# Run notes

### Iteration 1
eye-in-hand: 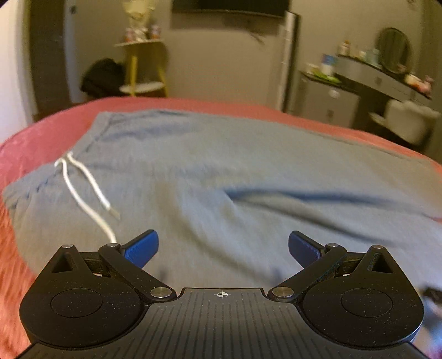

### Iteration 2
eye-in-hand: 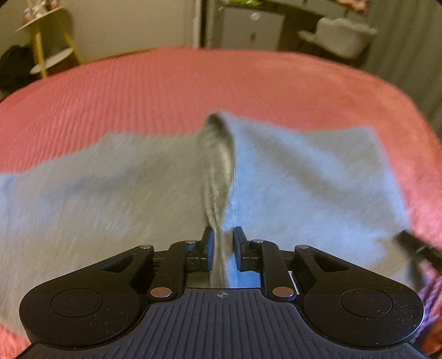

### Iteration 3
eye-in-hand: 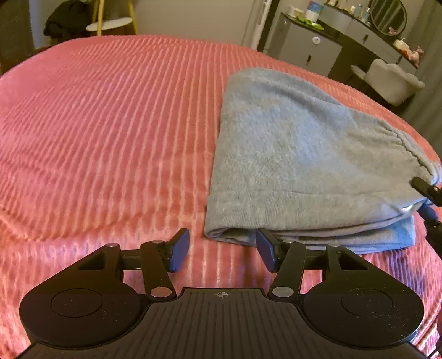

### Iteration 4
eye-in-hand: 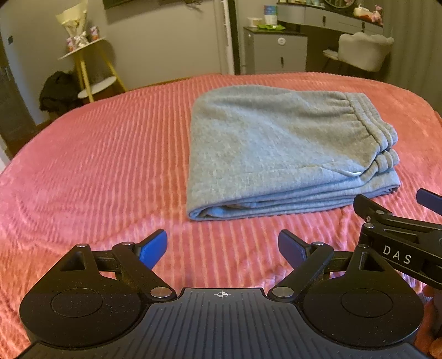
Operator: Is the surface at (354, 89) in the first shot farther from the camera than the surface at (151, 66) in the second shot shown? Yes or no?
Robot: yes
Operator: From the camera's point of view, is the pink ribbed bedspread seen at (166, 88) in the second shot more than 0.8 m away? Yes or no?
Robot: no
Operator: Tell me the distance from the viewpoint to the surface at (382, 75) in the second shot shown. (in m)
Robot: 1.16 m
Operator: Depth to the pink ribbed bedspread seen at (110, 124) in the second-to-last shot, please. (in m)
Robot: 0.24 m
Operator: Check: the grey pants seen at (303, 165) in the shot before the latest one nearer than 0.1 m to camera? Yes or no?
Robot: no
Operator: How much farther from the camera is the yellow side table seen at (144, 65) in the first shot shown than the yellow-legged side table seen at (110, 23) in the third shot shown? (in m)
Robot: 0.58 m
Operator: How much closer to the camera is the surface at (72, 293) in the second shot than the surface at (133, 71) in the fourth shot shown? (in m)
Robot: 1.55 m
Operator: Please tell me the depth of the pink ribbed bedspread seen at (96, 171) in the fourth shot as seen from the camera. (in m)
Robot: 0.34 m
